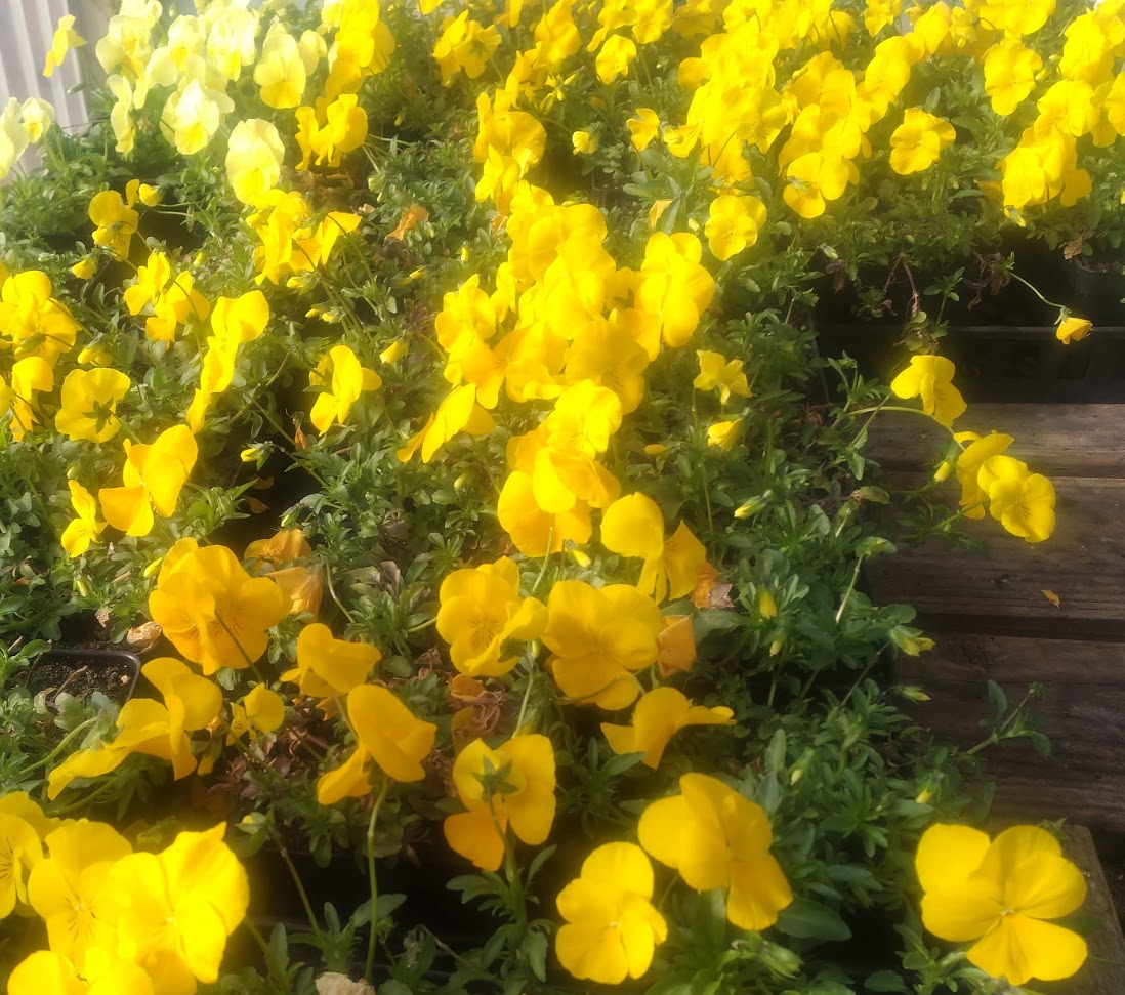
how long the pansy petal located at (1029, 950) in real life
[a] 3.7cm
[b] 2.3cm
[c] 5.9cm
a
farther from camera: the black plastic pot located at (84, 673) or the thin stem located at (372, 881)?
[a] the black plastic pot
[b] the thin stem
a
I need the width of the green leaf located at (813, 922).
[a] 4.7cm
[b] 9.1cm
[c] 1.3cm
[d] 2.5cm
c
